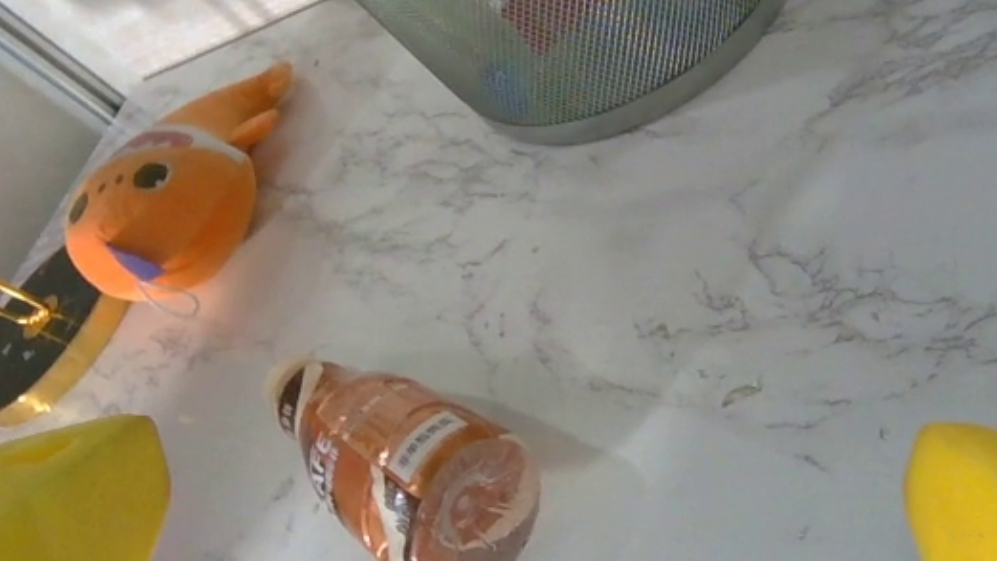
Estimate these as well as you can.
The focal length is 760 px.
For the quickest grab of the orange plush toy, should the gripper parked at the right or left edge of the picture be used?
Left

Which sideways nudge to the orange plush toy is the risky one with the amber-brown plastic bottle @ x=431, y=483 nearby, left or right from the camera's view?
Right

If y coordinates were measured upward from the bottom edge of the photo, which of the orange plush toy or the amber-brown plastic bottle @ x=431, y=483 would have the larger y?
The orange plush toy

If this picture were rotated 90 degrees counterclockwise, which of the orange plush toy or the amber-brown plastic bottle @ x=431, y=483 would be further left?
The orange plush toy

